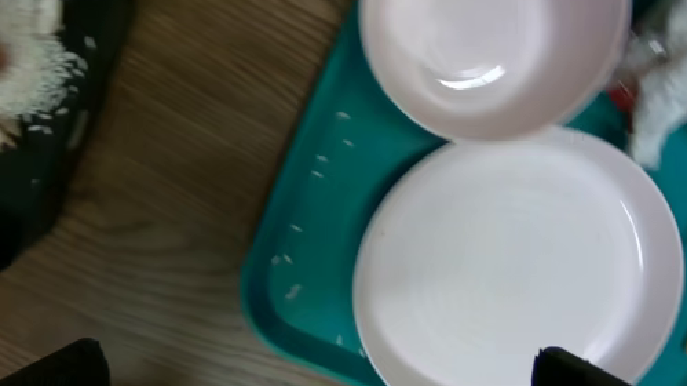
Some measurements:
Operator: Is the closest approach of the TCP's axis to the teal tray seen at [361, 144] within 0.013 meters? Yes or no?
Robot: no
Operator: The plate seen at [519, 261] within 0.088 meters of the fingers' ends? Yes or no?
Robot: no
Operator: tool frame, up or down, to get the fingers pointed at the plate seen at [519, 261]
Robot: Move down.
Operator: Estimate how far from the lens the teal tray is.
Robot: The depth is 0.257 meters.
